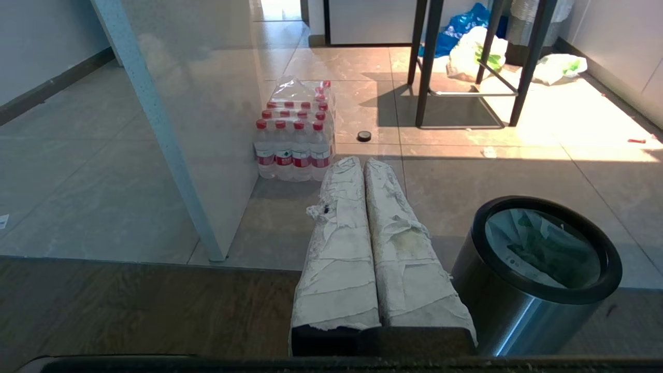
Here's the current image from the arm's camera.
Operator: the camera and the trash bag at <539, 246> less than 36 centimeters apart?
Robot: Nope.
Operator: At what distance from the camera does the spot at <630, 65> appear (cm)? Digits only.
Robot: 158
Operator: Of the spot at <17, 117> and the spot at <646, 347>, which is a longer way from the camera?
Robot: spot at <17, 117>
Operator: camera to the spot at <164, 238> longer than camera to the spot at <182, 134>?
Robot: Yep.
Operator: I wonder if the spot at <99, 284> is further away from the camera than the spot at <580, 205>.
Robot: Nope.
